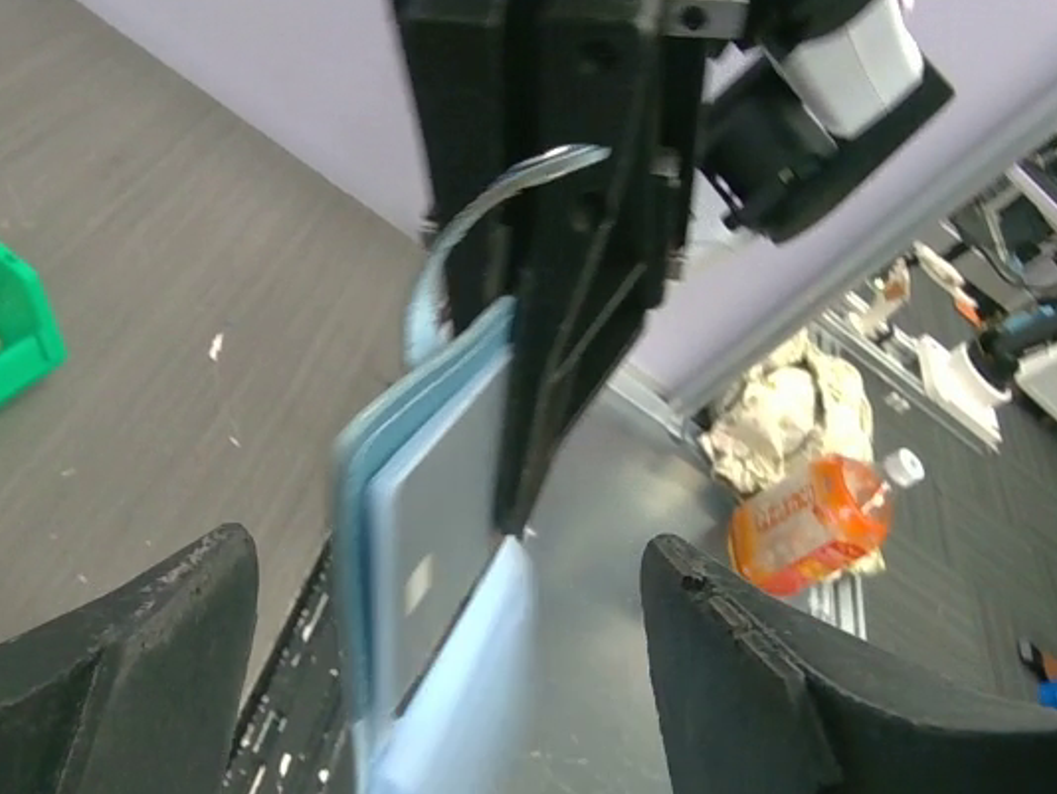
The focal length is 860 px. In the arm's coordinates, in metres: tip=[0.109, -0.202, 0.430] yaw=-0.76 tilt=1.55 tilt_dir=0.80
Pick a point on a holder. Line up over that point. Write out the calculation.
Holder: at (428, 549)
Going straight down, the gripper lands at: (420, 559)
Gap right in the picture: about 0.005 m
Gap up in the picture: about 0.008 m
Picture right, in the arm's axes = (cos(yaw), sin(yaw)) = (cos(-0.76), sin(-0.76)) = (0.725, -0.689)
Picture up, in the arm's axes = (-sin(yaw), cos(yaw)) = (0.689, 0.725)
Move = gap right * picture right + gap up * picture up = 0.005 * (0.725, -0.689) + 0.008 * (0.689, 0.725) = (0.009, 0.002) m
Goal = tip + move = (0.109, -0.202) + (0.009, 0.002) = (0.118, -0.200) m
Distance to move = sqrt(0.009^2 + 0.002^2) = 0.009 m
Lined up already (within 0.02 m)? 0.009 < 0.02, so yes
